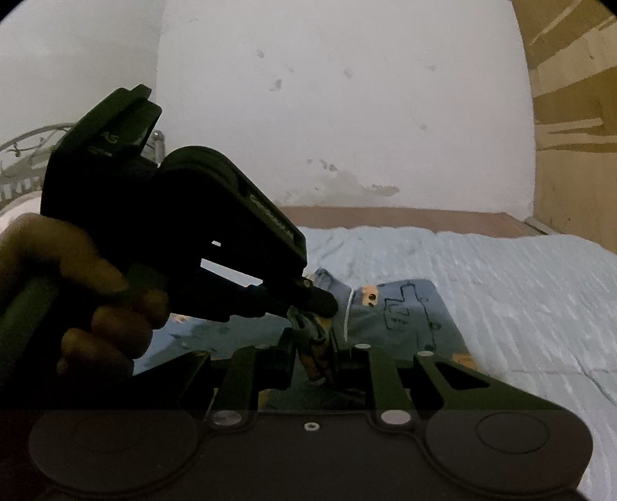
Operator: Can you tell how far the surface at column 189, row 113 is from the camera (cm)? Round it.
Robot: 160 centimeters
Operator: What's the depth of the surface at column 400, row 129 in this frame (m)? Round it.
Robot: 1.29 meters
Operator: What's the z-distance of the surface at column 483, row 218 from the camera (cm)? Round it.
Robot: 110 centimeters
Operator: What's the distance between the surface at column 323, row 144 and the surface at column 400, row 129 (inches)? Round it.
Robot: 16 inches
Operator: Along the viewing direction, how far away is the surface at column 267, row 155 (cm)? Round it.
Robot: 155 centimeters
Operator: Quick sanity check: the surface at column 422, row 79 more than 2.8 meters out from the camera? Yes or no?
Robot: No
